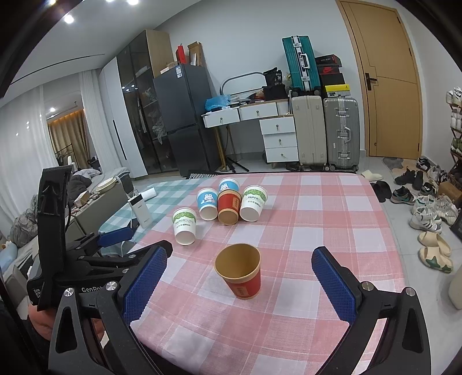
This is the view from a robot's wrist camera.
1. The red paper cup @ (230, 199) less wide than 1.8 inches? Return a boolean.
false
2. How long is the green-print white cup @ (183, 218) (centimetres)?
It's 10.7 centimetres long.
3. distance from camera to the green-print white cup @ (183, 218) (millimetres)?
The depth is 469 millimetres.
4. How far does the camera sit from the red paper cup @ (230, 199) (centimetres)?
That's 51.2 centimetres.
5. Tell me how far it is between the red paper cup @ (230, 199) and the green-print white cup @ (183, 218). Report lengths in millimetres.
About 143 millimetres.
